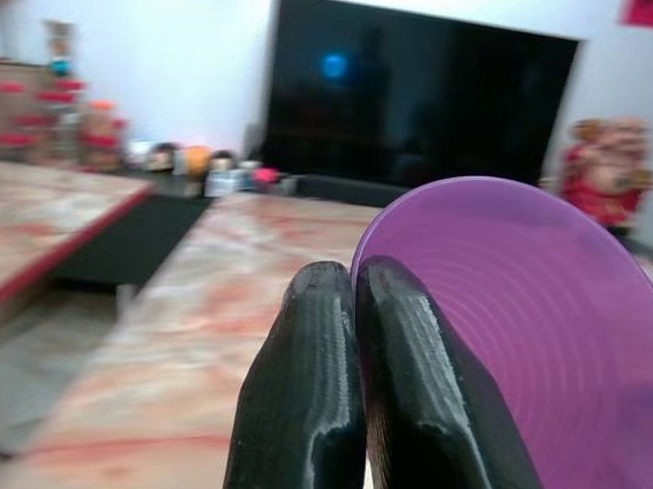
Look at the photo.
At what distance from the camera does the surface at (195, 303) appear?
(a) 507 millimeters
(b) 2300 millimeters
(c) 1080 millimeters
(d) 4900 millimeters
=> (a)
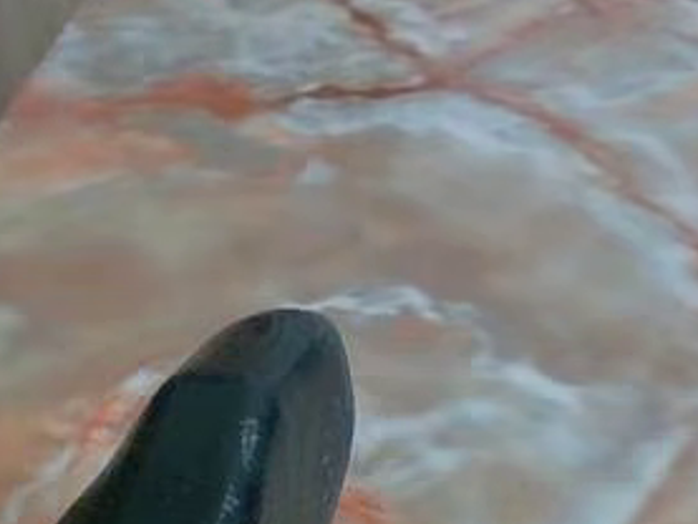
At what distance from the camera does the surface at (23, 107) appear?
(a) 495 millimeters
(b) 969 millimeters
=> (a)
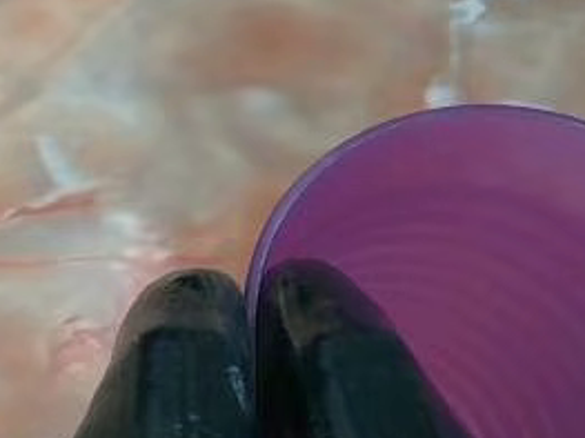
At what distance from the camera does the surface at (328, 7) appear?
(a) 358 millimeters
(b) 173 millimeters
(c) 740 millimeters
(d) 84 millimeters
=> (a)
